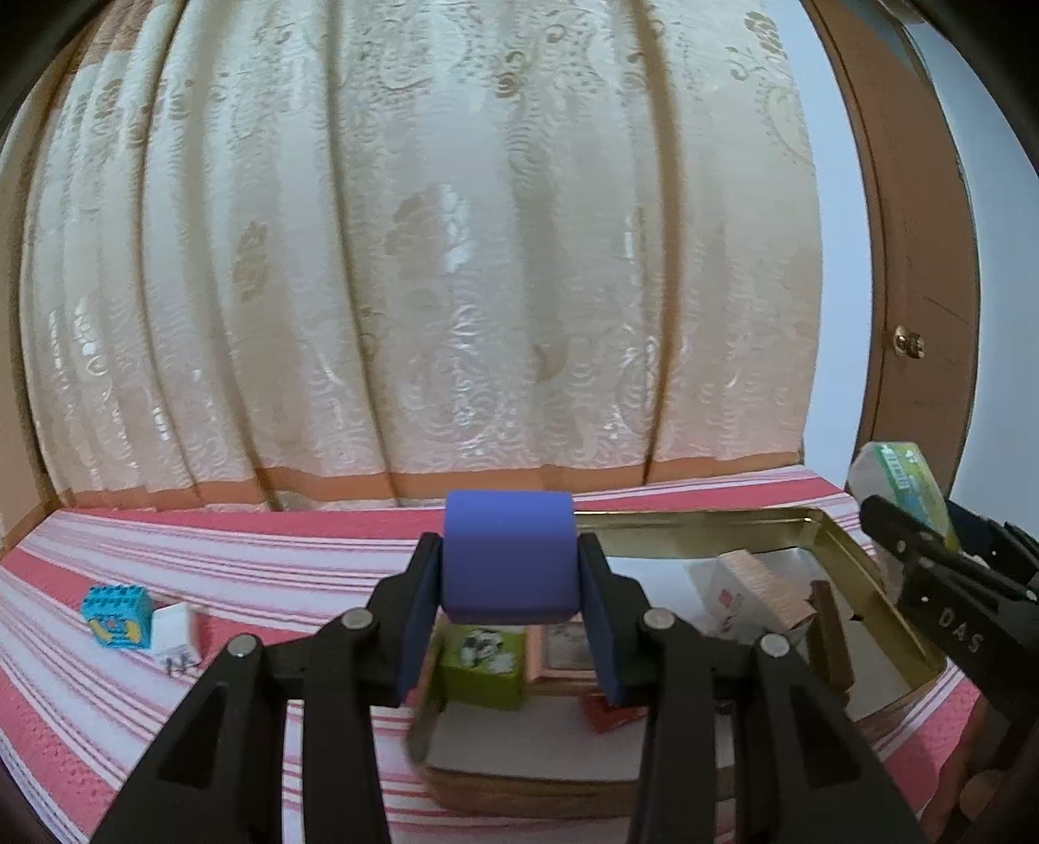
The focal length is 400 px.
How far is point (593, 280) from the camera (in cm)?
33.7
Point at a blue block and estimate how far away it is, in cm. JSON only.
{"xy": [510, 546], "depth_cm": 10.9}
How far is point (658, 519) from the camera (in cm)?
28.1
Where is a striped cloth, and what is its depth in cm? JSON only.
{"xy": [228, 561], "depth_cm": 29.1}
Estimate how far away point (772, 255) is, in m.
0.326
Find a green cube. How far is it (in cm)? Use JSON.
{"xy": [481, 660], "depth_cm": 17.5}
